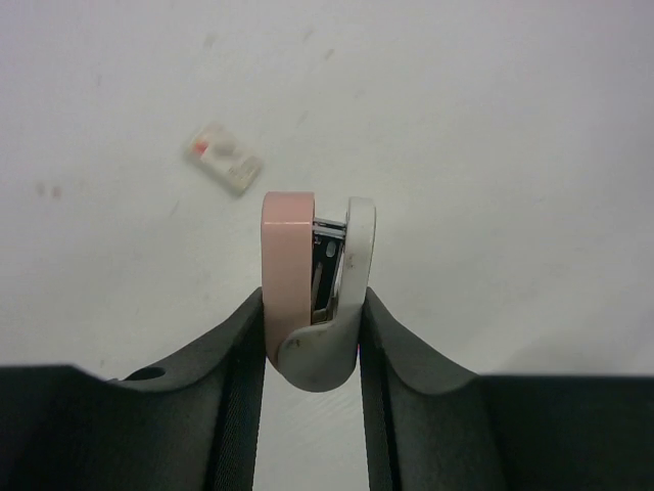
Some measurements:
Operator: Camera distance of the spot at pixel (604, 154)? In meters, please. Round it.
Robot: Roughly 0.41 meters from the viewpoint.
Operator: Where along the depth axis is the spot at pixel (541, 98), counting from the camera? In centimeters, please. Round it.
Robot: Around 40 centimeters.
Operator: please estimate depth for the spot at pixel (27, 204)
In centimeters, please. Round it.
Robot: Approximately 28 centimeters.
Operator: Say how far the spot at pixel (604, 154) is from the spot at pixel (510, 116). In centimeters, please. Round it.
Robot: The distance is about 11 centimeters.
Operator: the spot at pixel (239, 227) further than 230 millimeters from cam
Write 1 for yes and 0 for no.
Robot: 1
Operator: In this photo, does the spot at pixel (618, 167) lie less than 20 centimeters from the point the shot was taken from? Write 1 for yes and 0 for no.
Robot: 0
